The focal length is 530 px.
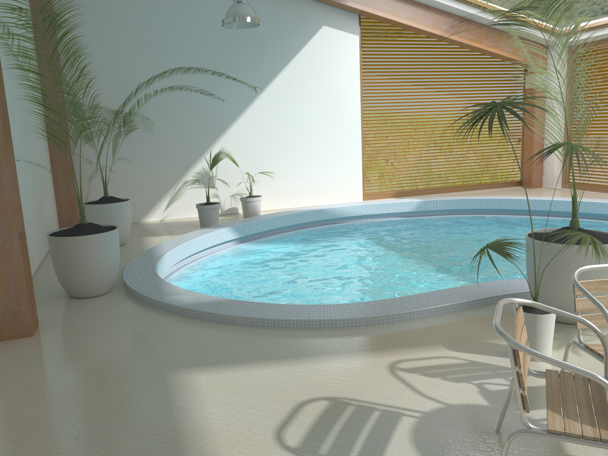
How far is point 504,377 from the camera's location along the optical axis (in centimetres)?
322

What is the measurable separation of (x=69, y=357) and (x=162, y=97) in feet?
21.0

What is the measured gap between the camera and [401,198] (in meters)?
11.1

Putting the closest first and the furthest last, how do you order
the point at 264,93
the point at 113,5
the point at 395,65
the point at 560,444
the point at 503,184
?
the point at 560,444 < the point at 113,5 < the point at 264,93 < the point at 395,65 < the point at 503,184

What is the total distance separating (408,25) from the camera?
10.2 metres

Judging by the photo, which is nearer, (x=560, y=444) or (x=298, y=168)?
(x=560, y=444)

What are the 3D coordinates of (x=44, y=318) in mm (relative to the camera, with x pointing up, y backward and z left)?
(-798, -4643, 2290)

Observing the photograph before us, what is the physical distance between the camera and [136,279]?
5458mm

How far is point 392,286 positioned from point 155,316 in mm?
2683

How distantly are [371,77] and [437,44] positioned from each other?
262 inches

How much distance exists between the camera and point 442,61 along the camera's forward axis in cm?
1143

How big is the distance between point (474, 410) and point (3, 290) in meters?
3.53

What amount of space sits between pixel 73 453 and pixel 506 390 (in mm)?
2373

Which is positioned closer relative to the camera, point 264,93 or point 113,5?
point 113,5

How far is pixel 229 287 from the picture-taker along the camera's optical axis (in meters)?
6.23

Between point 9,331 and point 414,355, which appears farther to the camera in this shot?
point 9,331

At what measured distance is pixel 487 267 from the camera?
6.58m

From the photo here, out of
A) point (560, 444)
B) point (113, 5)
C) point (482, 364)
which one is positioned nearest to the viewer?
point (560, 444)

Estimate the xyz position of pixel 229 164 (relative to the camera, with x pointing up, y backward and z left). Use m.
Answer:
(1.18, -9.83, 1.39)

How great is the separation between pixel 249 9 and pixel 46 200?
400cm

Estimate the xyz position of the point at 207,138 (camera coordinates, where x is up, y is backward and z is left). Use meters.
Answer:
(1.64, -9.62, 1.76)

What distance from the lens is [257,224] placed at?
28.8 feet

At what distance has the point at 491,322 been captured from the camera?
4.11m
